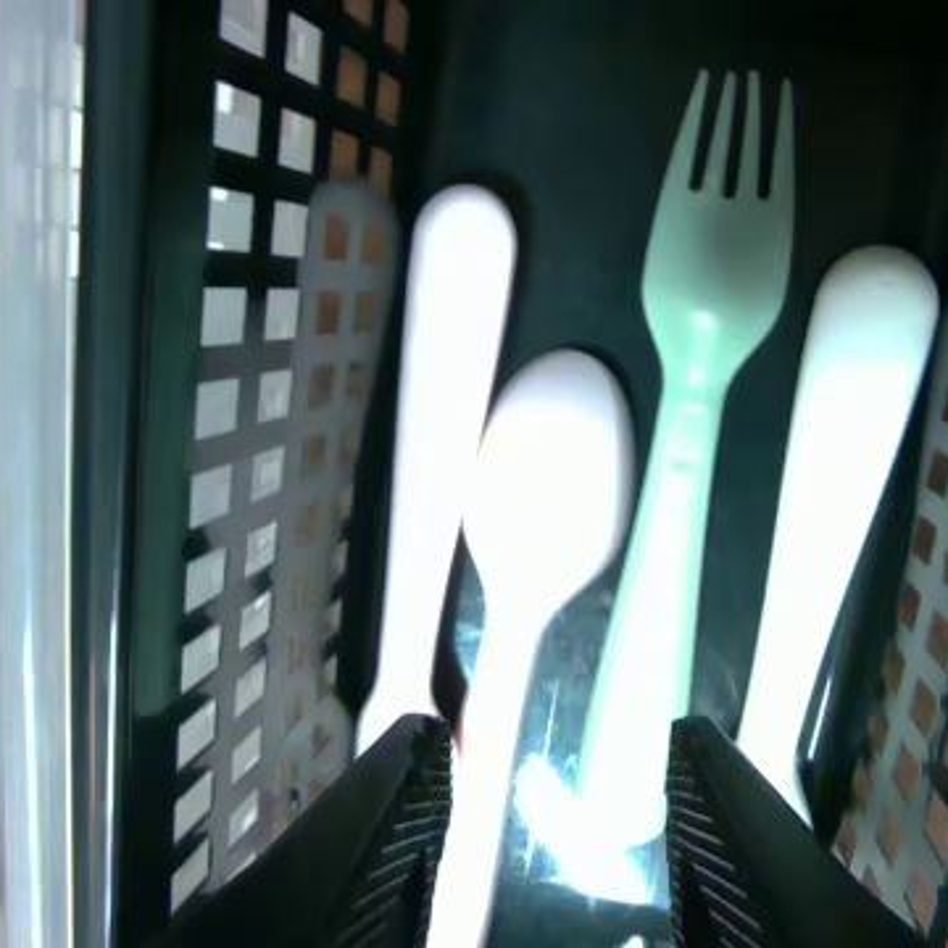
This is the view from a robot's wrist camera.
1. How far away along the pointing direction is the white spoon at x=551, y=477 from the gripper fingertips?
Approx. 3.2 inches.
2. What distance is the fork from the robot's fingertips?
I estimate 4.0 inches.
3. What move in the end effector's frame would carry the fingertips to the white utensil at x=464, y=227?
Move the gripper 0.7 inches left, 1.8 inches up and 3.7 inches forward.
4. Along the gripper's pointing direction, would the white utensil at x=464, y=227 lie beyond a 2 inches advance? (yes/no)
yes
